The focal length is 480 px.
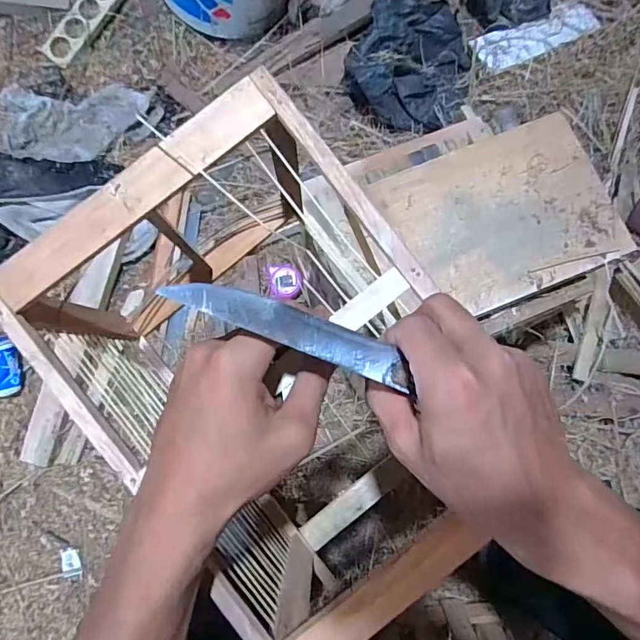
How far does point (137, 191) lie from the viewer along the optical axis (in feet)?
0.959

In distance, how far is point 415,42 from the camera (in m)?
0.891

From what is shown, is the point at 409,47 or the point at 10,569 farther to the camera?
the point at 409,47

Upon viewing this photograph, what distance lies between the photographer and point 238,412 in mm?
228

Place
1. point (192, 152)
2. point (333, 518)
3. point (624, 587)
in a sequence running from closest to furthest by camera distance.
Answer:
1. point (624, 587)
2. point (192, 152)
3. point (333, 518)

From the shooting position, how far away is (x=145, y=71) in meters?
0.937

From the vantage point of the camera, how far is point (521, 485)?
0.212 meters

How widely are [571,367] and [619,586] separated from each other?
2.008 feet

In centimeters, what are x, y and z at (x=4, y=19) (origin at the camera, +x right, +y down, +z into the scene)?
(-57.7, -54.6, 92.6)

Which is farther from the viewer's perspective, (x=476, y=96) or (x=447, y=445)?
(x=476, y=96)

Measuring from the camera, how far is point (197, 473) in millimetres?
225

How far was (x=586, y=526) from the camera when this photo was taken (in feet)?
0.702

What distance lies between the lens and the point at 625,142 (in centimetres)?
87.3

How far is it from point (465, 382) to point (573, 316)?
0.671 metres

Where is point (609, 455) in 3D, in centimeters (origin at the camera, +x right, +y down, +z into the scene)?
(46.7, 22.1, 75.7)

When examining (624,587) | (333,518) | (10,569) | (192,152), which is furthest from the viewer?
(10,569)

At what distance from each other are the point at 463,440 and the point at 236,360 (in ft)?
0.365

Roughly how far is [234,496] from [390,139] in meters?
0.797

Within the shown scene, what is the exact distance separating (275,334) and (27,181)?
0.738 metres

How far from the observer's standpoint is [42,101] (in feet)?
2.854

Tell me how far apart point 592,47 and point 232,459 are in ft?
3.345

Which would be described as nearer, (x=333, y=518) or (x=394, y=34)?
(x=333, y=518)

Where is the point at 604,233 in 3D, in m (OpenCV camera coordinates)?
(0.329, -0.099, 0.560)
